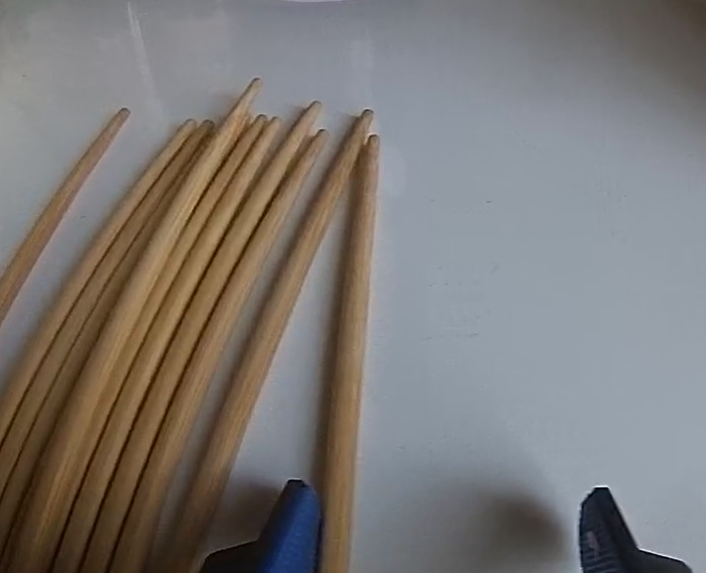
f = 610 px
Looking through the camera, the counter at [643, 243] is about 175 mm away.
The distance of the spot at [242, 80] from the counter at [643, 243] is about 168 mm.
The range from the camera to the spot at [260, 550] is 93 mm.
In camera coordinates, the spot at [22, 460] has a depth of 130 mm.
Of the pair the spot at [513, 73] and the spot at [106, 218], the one farther out is the spot at [513, 73].
From where the picture was taken, the spot at [499, 379] is about 145 mm away.
The spot at [242, 80] and the spot at [581, 260] differ in depth, and the closer of them is the spot at [581, 260].
The distance of the spot at [260, 550] from the spot at [581, 260] is about 124 mm.
